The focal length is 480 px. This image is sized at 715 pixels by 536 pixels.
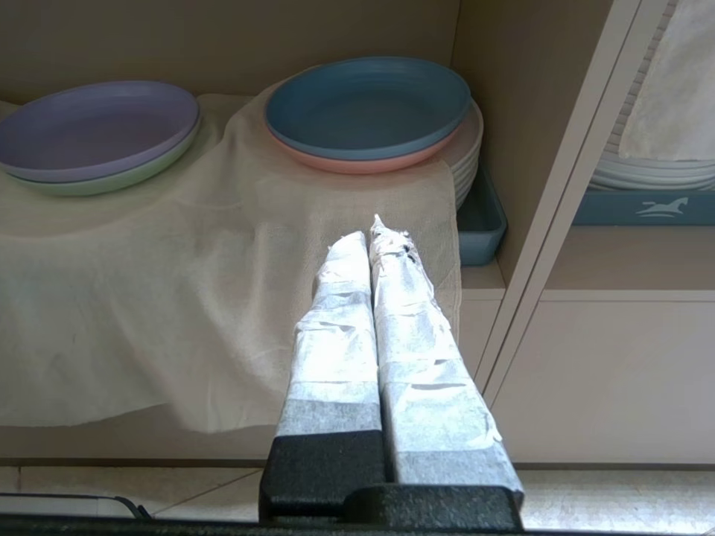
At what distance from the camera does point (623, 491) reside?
2.309ft

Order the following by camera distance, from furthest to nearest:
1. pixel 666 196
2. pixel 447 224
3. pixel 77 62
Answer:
pixel 77 62 > pixel 666 196 > pixel 447 224

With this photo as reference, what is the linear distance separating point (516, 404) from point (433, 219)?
0.30 m

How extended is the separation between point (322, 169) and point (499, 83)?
18.5 cm

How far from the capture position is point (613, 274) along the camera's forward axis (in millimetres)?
469

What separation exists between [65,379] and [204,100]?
366 mm

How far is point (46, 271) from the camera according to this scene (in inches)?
14.82

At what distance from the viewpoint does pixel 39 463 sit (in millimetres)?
689

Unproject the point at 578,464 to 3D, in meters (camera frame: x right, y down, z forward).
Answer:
(0.322, 0.287, 0.714)

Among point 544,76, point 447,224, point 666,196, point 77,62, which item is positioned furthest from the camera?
point 77,62

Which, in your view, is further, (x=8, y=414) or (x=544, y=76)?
(x=8, y=414)

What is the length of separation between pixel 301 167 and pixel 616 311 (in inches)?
13.00

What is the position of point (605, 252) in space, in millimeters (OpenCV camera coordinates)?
(245, -15, 489)

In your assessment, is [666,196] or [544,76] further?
[666,196]

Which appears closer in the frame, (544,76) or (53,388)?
(544,76)

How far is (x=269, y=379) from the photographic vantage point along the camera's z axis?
1.477ft

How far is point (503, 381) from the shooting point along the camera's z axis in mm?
555

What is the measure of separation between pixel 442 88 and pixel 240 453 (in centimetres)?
53.3

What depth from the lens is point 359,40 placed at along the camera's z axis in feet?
2.00

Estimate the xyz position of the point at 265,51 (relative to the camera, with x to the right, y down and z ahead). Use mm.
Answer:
(-119, -280, 614)

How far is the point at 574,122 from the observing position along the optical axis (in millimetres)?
323

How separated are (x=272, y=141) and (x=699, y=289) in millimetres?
422

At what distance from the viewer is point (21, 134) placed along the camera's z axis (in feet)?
1.48
